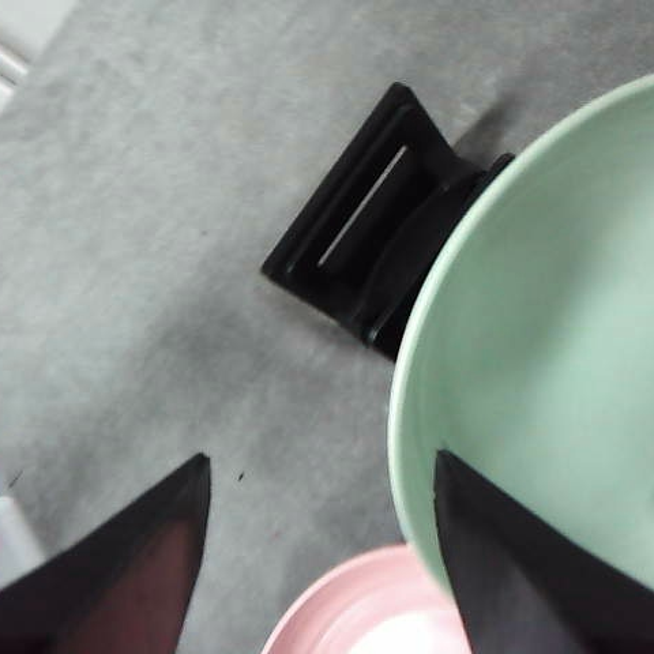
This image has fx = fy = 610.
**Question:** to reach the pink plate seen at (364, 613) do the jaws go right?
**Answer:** Yes.

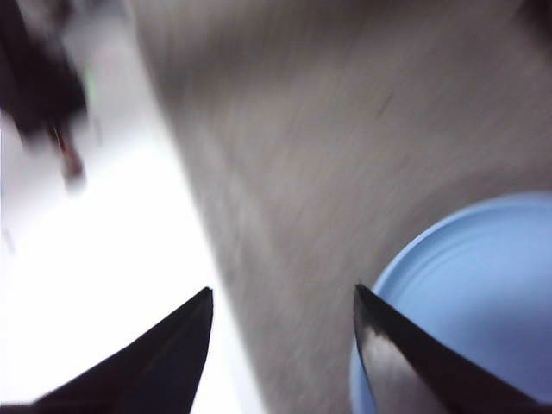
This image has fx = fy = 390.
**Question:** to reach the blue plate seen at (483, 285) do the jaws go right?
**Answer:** Yes.

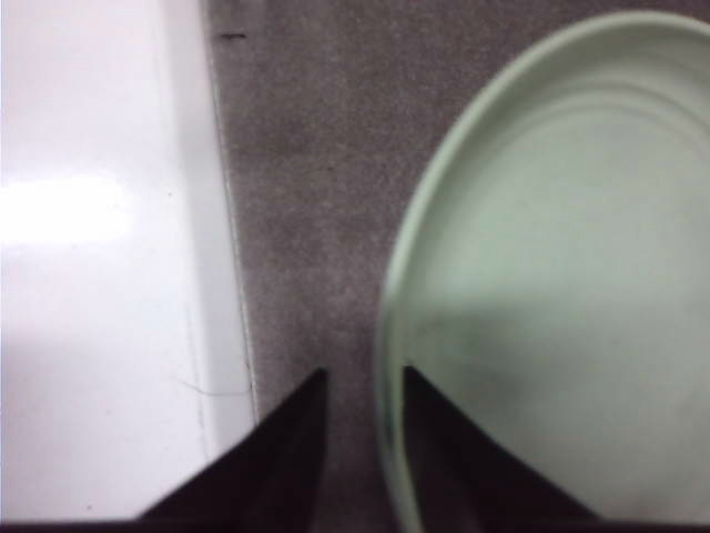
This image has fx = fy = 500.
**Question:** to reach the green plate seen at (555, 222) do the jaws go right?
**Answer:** Yes.

